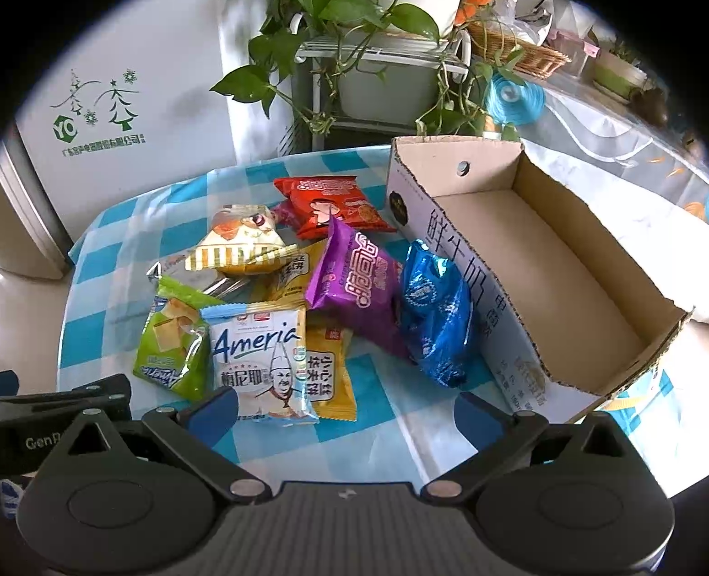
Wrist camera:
In the real scene, the surface at (x=403, y=194) and the surface at (x=316, y=475) are separated by 10.1 in, point to point.
The estimated depth of the surface at (x=353, y=272) from the camera is 9.4 in.
Checking the surface at (x=316, y=475) against the surface at (x=403, y=194), the one with less depth is the surface at (x=316, y=475).
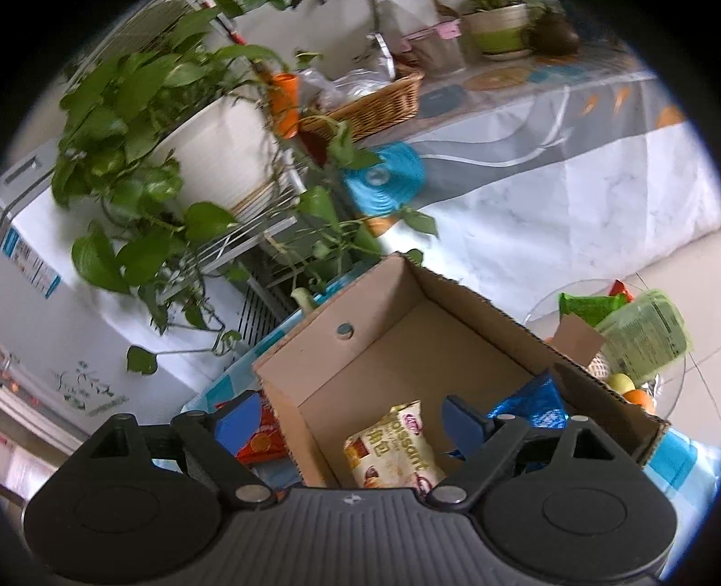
In the real scene, the surface at (x=523, y=259) and the surface at (x=267, y=263) are separated by 20.5 in, point to point.
The estimated depth of the surface at (x=610, y=232) from the camera is 18.7 in.
Checking the surface at (x=365, y=258) against the surface at (x=243, y=127), the one with less depth is the surface at (x=243, y=127).
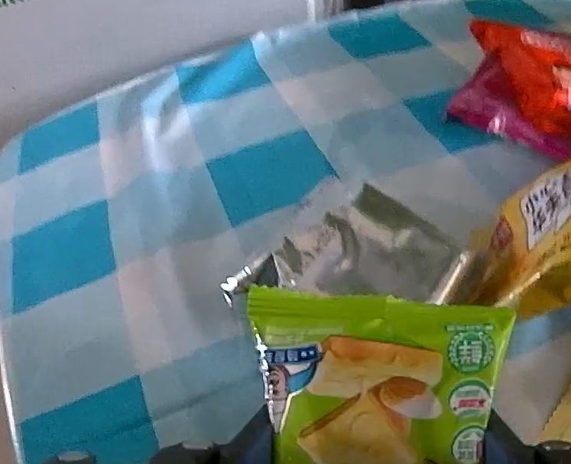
In the real scene, the surface at (x=488, y=322) and the surface at (x=338, y=104) are separated by 8.4 in, point to point.
The estimated depth of the surface at (x=154, y=146) from the camera is 12.3 in.
Checking the surface at (x=148, y=105) against the surface at (x=235, y=321), the one with less depth is the surface at (x=235, y=321).
